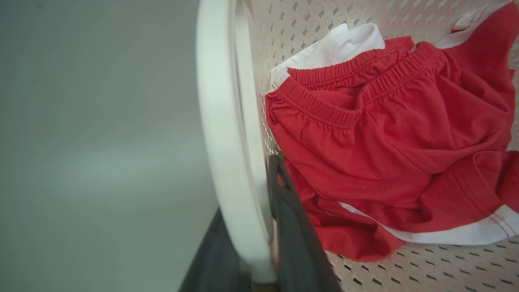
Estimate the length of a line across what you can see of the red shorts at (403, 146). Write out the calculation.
True size ≈ 18.6 cm
Edges: (389, 39), (416, 243)
Apparent size = sqrt((416 - 389)^2 + (243 - 39)^2) = 206 px
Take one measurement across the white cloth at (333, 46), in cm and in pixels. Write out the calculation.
True size ≈ 10.4 cm
Edges: (271, 71), (379, 29)
Apparent size = sqrt((379 - 271)^2 + (71 - 29)^2) = 116 px
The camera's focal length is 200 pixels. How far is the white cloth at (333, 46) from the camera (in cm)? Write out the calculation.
Depth = focal length * true size / apparent size = 200 * 10.4 / 116 = 17.9 cm
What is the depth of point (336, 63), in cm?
18.7
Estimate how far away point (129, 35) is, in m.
0.355
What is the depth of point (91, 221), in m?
0.346
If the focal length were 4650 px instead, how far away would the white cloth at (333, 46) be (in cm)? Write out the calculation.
Depth = focal length * true size / apparent size = 4650 * 10.4 / 116 = 416.9 cm
